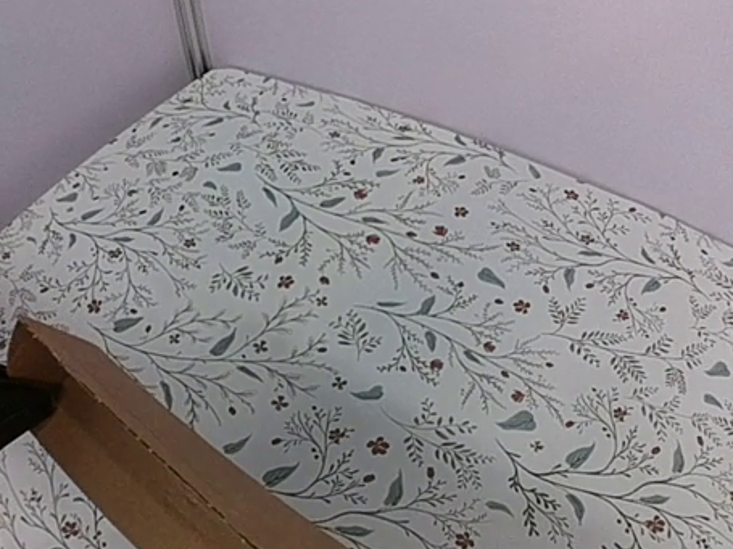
> i need the depth for the spot at pixel (609, 417)
Estimated at 0.442m.
> What's the spatial distance between the spot at pixel (393, 288) and the spot at pixel (435, 403)?
Just about 0.131m.
> Distance to the spot at pixel (226, 166) exceeds distance to the spot at pixel (294, 295) by how much?
About 0.137m.
> Depth reading at the spot at pixel (393, 288)?
0.541m from the camera.
> Work out how far the spot at pixel (474, 400) is from the spot at pixel (294, 295).
roughly 0.202m
> Tell which is farther away: the spot at pixel (546, 79) or the spot at pixel (435, 403).
The spot at pixel (546, 79) is further away.
> Is the spot at pixel (474, 400) less than 0.2m from the camera?
no
